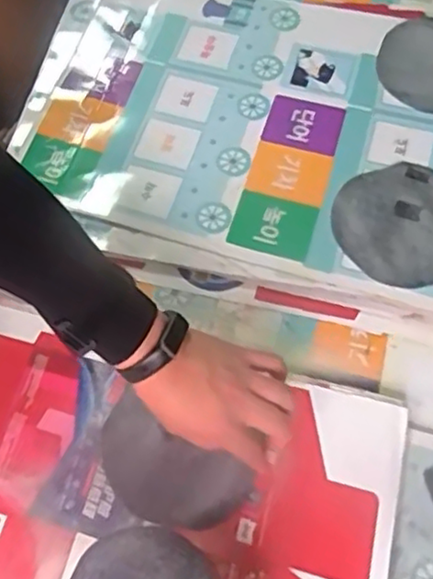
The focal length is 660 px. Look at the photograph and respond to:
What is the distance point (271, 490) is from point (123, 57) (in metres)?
0.564

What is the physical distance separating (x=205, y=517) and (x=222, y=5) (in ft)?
2.142

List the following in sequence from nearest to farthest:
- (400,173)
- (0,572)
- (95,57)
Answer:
(0,572), (400,173), (95,57)

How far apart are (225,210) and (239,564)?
14.08 inches

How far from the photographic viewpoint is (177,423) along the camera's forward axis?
565 millimetres

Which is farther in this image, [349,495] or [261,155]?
[261,155]

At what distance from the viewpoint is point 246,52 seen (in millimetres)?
853

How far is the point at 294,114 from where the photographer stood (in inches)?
31.76

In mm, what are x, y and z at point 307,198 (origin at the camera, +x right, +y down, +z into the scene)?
(102, -103, 753)

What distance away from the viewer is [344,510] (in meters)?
0.615

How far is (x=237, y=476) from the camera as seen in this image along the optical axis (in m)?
0.626

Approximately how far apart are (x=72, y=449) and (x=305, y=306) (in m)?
0.278

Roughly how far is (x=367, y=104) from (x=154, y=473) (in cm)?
49.9

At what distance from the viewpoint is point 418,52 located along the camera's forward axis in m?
0.848

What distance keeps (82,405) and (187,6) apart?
0.566 metres

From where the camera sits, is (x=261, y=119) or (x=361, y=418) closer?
(x=361, y=418)

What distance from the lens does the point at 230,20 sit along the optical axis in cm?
88.2

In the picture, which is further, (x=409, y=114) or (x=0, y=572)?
(x=409, y=114)

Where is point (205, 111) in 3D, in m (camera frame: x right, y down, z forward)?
(-0.014, -0.219, 0.805)

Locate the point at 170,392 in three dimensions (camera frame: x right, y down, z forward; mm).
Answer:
(-39, 84, 551)

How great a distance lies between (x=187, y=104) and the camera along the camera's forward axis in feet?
2.660

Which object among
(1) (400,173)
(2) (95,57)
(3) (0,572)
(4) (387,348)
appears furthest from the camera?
(2) (95,57)

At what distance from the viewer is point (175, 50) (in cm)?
84.9
